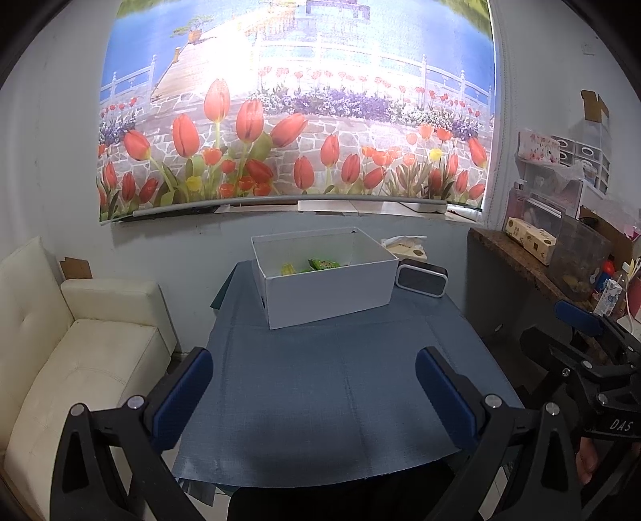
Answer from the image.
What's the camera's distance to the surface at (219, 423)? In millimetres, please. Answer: 295 millimetres
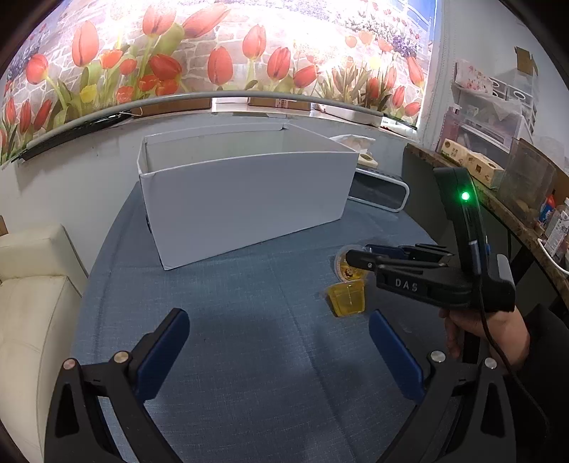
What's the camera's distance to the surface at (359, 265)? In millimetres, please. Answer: 220 millimetres
